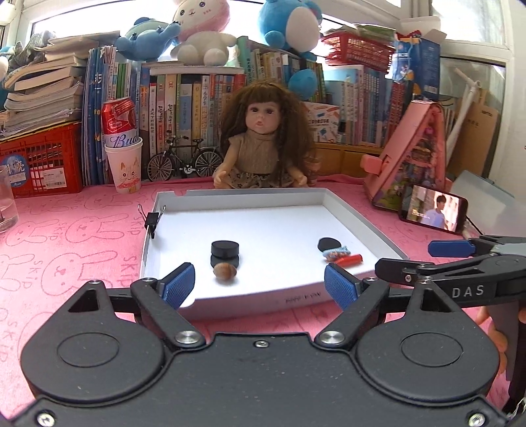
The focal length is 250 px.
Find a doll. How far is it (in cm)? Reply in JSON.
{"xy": [265, 138], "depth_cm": 46.3}
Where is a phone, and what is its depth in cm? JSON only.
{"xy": [426, 206], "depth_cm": 42.4}
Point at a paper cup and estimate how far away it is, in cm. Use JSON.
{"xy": [125, 159], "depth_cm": 39.7}
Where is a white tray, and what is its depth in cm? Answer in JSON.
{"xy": [278, 227], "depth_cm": 37.3}
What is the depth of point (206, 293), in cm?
23.5
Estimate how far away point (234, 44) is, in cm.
49.2
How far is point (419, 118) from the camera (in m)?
0.40
